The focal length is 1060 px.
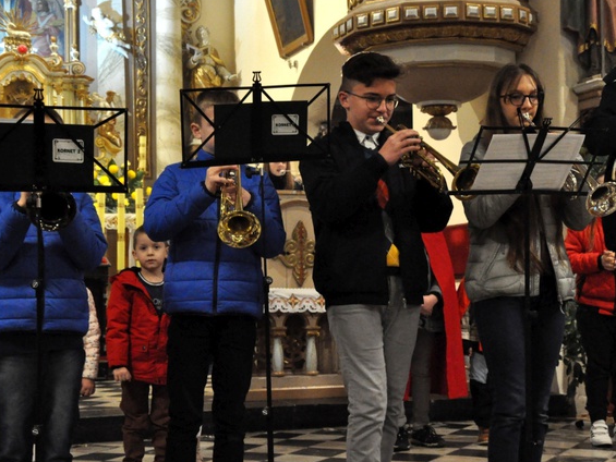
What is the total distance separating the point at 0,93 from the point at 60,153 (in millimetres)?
10438

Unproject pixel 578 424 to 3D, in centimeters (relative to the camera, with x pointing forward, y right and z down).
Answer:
(713, 183, 131)

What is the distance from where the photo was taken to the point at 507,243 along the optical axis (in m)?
4.06

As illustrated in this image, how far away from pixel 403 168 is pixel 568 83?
4187mm

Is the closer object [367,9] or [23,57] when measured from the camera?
[367,9]

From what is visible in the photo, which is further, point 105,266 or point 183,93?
point 105,266

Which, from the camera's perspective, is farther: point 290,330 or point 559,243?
point 290,330

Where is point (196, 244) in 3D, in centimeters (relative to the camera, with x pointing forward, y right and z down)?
(407, -43, 5)

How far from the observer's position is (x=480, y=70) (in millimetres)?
7937

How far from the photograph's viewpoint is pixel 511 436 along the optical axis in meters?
3.92

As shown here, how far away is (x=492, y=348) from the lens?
3.98 m

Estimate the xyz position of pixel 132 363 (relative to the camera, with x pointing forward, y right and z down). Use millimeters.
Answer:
(5257, -867, 655)

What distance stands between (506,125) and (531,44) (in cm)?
422

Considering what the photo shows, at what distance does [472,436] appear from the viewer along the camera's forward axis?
6867mm

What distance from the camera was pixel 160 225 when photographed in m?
4.02

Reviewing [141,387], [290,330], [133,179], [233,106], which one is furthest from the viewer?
[133,179]

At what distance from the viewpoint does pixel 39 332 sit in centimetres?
376

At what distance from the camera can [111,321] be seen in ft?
17.3

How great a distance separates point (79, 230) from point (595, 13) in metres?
5.03

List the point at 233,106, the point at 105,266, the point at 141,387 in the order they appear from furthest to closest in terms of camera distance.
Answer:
the point at 105,266, the point at 141,387, the point at 233,106

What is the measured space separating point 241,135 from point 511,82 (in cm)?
109

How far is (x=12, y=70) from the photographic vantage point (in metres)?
13.7

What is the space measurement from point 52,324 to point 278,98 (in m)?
8.75
